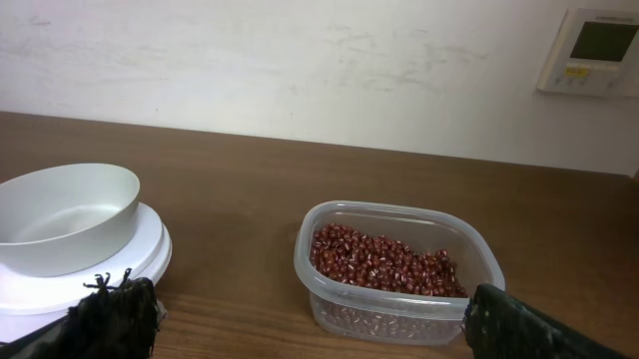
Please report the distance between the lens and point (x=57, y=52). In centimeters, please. 58.4
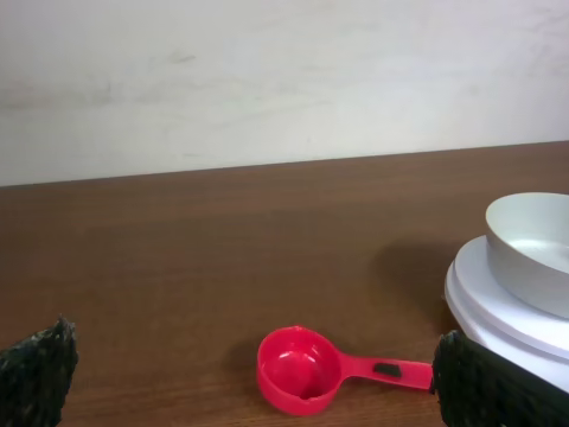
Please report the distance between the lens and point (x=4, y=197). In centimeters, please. 54.5
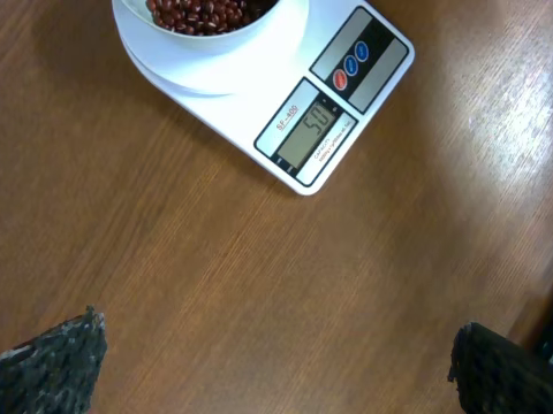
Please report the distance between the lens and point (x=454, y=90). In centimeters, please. 31.5
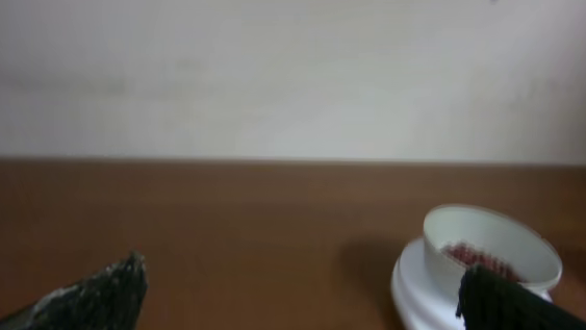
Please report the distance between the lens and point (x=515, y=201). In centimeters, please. 58.4
